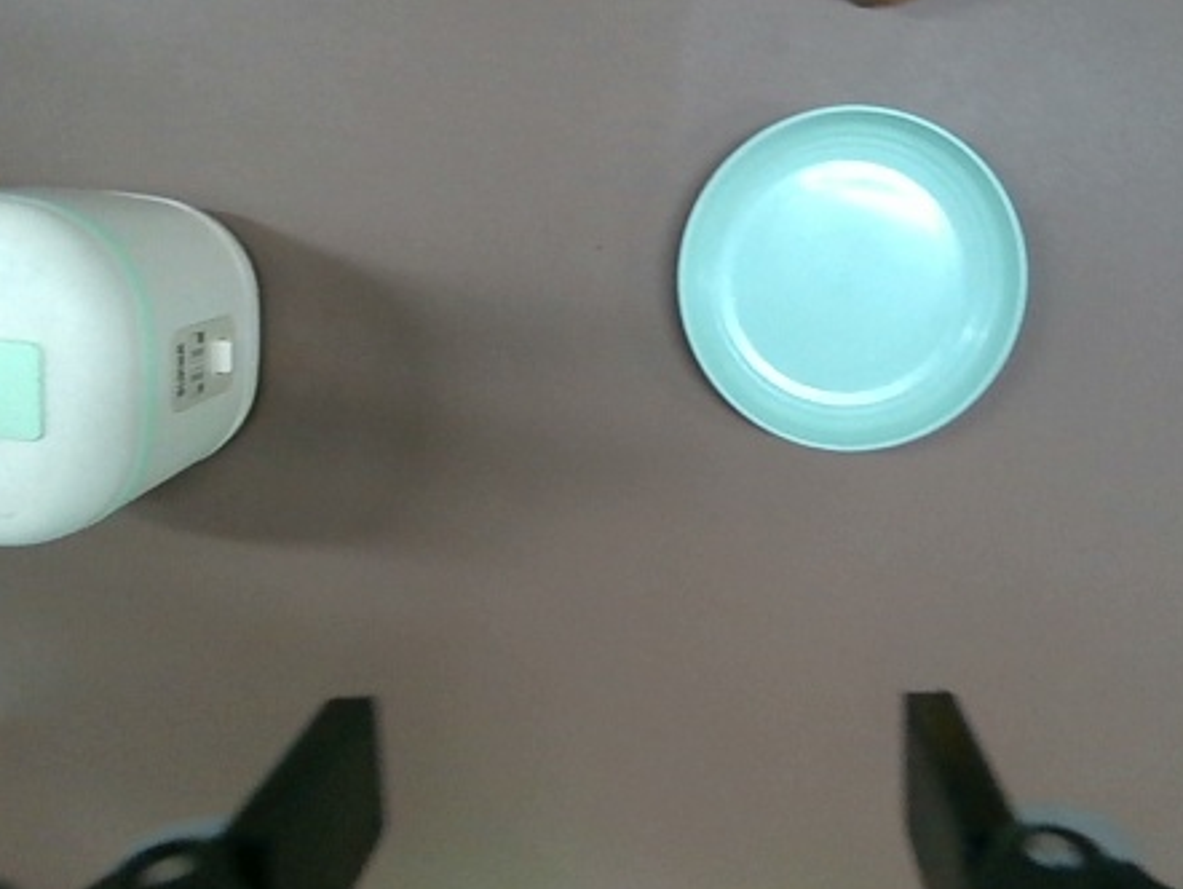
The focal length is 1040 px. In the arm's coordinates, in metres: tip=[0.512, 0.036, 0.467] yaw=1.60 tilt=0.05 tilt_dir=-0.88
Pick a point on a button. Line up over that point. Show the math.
Button: pixel (12, 360)
Where the gripper would land: (731, 310)
Offset right in the picture ≈ -0.308 m
Offset up in the picture ≈ 0.005 m, ignoring height (the point only appears below the landing spot because of the viewpoint)
Picture right, in the arm's axes = (cos(yaw), sin(yaw)) = (cos(1.60), sin(1.60)) = (-0.029, 1.000)
Picture up, in the arm's axes = (-sin(yaw), cos(yaw)) = (-1.000, -0.029)
Move = offset right · picture right + offset up · picture up = -0.308 · (-0.029, 1.000) + 0.005 · (-1.000, -0.029) = (0.004, -0.308) m
Target = tip + move = (0.512, 0.036) + (0.004, -0.308) = (0.516, -0.272) m
Distance to move = √(0.004² + (-0.308)²) = 0.308 m
Lined up already (within 0.02 m)? 0.308 ≥ 0.02, so no
